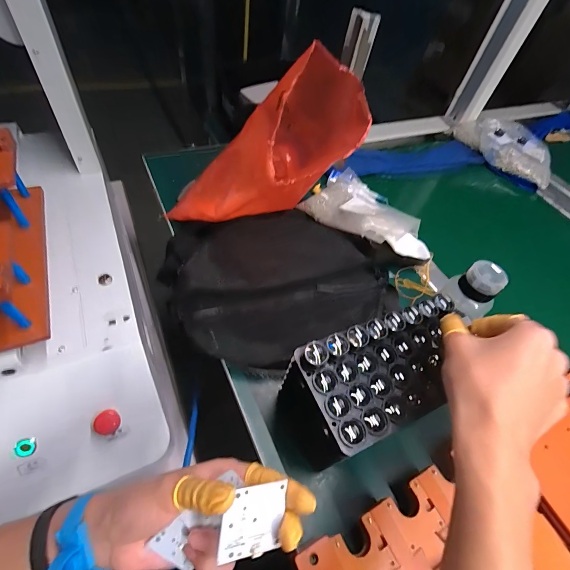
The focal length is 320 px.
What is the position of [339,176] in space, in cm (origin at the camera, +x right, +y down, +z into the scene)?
(10.5, -20.7, 61.9)

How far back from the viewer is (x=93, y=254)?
49.4cm

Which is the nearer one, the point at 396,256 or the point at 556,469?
the point at 556,469

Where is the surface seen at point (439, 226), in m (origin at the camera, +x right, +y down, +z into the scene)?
(0.440, -0.167, 0.924)

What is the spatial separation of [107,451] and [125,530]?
0.743ft

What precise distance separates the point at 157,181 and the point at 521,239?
2.770 ft

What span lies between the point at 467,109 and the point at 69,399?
1.07 m

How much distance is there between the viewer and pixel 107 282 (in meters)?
0.47

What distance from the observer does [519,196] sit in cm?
76.4

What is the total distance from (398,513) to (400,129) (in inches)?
32.87

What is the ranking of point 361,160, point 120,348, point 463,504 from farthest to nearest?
point 361,160 > point 120,348 > point 463,504

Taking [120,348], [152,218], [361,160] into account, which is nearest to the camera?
[120,348]

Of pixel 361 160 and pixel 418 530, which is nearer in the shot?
pixel 418 530

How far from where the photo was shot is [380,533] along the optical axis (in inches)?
11.52

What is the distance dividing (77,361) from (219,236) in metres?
0.24

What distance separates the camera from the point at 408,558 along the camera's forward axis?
284 mm

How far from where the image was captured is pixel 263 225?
18.50 inches

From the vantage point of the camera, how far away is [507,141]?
77.7 centimetres

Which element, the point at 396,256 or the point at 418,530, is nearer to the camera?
the point at 418,530

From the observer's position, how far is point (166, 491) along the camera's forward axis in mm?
223

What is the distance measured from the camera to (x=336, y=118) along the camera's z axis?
47.2 cm

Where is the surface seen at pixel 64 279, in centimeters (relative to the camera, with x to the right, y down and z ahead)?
(-31.8, -0.8, 46.8)
